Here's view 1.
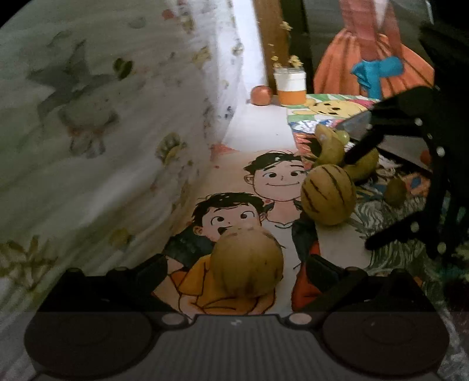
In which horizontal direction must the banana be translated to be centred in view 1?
left

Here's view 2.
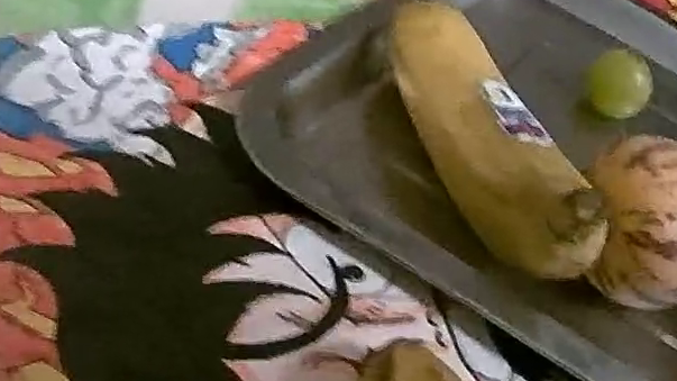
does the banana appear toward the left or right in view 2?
right

